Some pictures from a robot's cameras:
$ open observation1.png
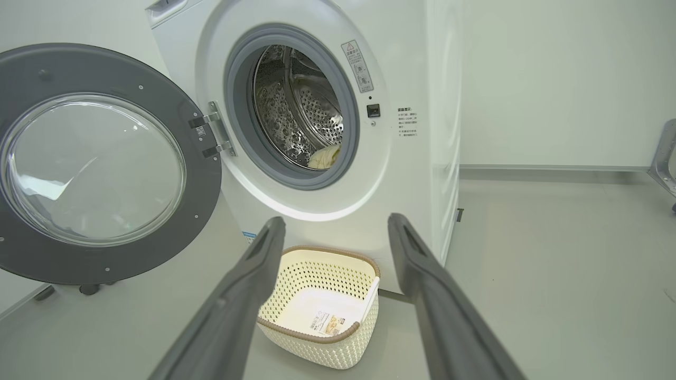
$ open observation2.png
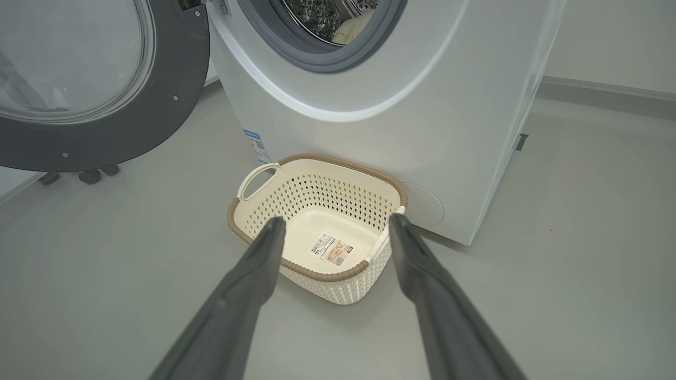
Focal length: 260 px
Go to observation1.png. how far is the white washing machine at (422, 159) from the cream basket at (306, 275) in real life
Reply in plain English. Around 45.5 cm, point to point.
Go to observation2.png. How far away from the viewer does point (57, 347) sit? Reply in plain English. Depth: 47.2 cm.
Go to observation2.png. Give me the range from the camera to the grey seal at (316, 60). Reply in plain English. About 41.1 cm from the camera.
